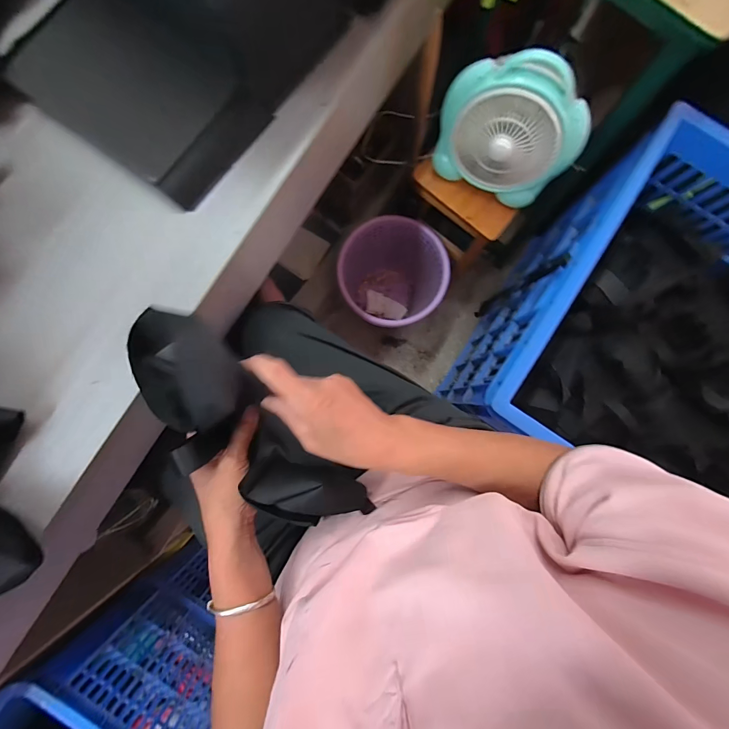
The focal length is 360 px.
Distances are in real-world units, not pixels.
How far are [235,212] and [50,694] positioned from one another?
2.256 feet

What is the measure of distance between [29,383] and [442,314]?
3.391 feet

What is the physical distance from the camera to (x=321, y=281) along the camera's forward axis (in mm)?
947

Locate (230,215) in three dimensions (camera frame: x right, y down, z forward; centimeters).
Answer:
(-15.8, -17.5, 42.1)

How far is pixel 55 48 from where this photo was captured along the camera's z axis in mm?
414

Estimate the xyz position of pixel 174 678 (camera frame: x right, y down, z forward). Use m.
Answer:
(-0.333, 0.550, 0.627)

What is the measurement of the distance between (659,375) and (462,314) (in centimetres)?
56.8

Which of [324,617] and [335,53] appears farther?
[335,53]

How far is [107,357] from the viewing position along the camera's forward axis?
0.396 m

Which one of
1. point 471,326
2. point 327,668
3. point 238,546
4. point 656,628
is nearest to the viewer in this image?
point 656,628

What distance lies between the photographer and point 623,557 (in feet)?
0.593

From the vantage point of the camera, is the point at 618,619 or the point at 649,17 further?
the point at 649,17

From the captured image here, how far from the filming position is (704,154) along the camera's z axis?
2.055 ft

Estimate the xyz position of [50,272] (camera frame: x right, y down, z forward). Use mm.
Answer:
(-351, -102, 400)

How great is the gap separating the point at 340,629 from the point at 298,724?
0.179 feet

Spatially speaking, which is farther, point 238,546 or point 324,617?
point 238,546

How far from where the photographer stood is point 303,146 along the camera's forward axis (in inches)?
17.27

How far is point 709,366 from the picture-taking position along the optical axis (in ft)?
2.359

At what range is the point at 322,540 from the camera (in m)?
0.387

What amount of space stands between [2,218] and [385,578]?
54.9 centimetres

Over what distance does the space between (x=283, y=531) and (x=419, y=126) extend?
2.277 ft

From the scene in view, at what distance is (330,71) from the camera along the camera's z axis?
0.440m

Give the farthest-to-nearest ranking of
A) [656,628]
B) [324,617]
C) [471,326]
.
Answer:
[471,326]
[324,617]
[656,628]
